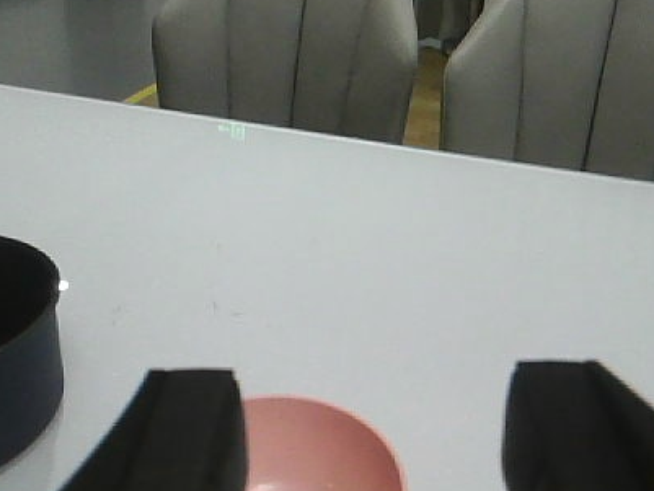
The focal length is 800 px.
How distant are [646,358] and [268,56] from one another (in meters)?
1.02

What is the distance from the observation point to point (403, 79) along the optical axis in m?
1.31

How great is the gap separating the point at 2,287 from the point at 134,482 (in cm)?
53.3

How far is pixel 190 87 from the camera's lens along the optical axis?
1.45 meters

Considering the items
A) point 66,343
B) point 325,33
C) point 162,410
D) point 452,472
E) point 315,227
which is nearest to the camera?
point 162,410

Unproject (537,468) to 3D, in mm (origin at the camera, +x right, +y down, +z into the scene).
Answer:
(26, 27, 100)

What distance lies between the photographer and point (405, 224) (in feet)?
2.60

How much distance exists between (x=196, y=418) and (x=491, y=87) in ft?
4.05

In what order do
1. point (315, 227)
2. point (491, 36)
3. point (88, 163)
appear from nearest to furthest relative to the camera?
point (315, 227) → point (88, 163) → point (491, 36)

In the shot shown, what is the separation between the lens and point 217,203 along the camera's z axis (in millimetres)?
816

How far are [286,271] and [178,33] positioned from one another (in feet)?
2.73

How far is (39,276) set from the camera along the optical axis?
54.5cm

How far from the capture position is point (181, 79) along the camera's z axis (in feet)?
4.71

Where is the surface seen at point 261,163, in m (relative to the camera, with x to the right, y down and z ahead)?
(-0.074, -0.092, 0.907)

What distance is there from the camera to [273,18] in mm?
1446

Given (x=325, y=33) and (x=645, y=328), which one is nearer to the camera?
(x=645, y=328)

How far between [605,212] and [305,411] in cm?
49.3

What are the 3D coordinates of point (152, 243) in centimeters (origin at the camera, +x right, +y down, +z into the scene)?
(-15.9, -0.2, 74.1)

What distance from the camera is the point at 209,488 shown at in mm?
97

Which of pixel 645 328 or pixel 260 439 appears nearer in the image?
pixel 260 439

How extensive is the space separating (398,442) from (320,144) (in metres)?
0.51

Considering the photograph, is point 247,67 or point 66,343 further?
point 247,67

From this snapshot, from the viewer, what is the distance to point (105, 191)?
83.2 centimetres
